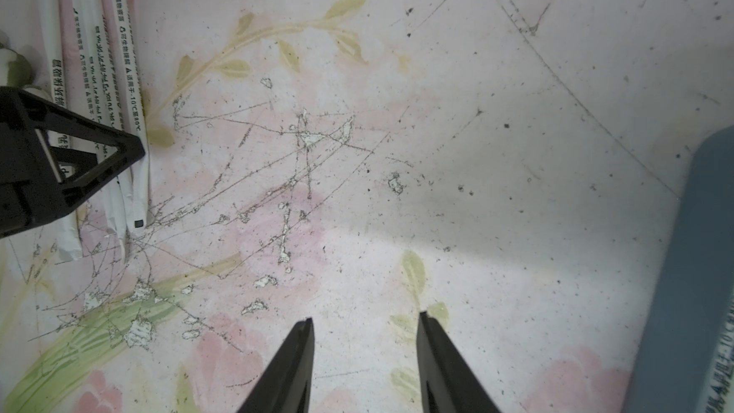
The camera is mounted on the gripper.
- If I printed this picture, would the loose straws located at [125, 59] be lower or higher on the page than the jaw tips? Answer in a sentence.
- In the picture, the loose straws located at [125, 59] appears higher than the jaw tips.
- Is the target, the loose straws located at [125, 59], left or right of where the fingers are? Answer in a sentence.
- To center on the loose straws located at [125, 59], the arm must translate left.
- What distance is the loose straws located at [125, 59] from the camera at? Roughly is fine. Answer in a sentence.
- The loose straws located at [125, 59] lies at roughly 23 cm from the camera.
